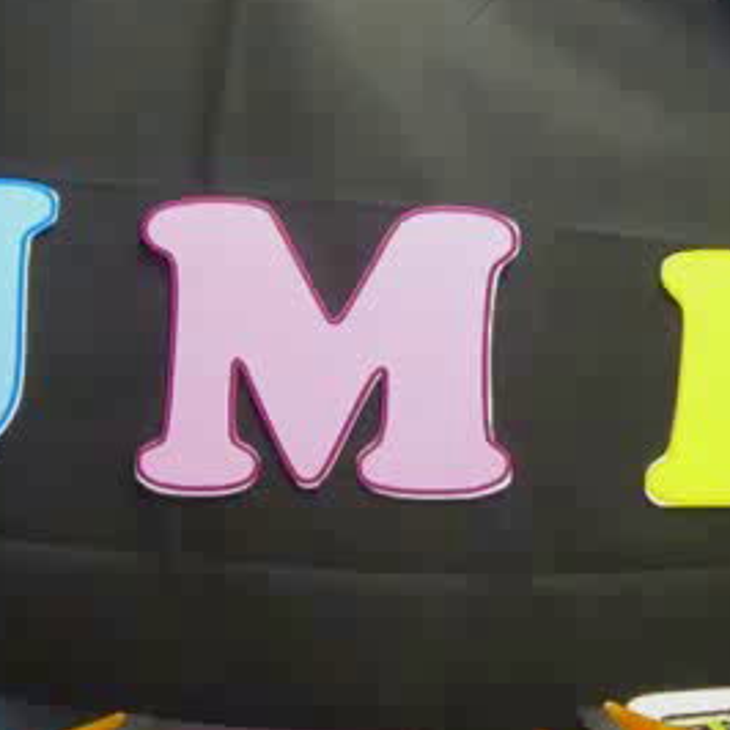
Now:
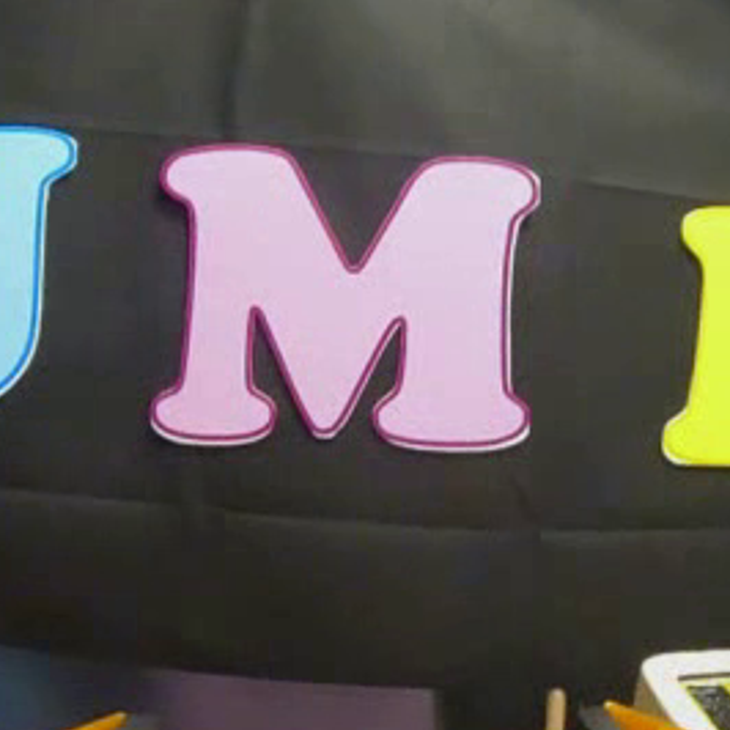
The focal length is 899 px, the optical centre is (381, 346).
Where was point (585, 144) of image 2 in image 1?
[564, 189]
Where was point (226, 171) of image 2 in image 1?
[207, 223]
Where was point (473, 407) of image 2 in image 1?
[455, 455]
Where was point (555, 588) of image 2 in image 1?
[539, 632]
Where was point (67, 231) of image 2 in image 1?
[50, 284]
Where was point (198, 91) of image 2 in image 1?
[177, 141]
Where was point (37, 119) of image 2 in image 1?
[18, 171]
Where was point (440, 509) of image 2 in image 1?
[423, 555]
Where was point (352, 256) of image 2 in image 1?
[333, 307]
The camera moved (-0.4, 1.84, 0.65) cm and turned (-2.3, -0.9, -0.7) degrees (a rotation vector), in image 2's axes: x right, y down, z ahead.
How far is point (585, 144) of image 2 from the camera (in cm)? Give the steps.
Match in image 1: (564, 189)
Lens distortion: too large to triangulate
Depth by eye: about 89.6 cm
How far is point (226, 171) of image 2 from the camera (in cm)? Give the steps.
Match in image 1: (207, 223)
Lens distortion: too large to triangulate
Depth by eye: about 84.4 cm
